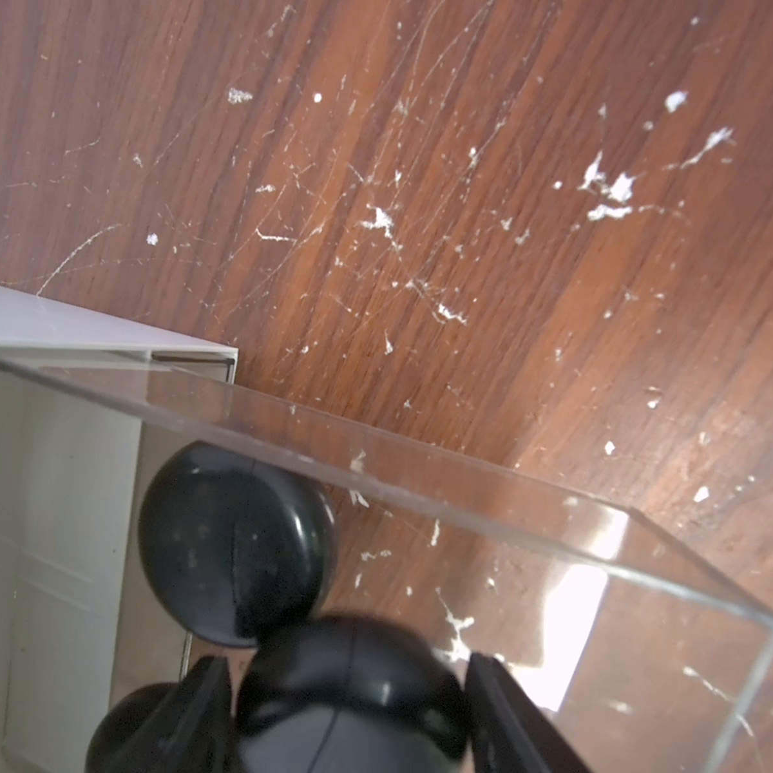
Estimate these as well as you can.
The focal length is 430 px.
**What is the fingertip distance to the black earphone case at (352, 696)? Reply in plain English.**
Approximately 1.3 centimeters.

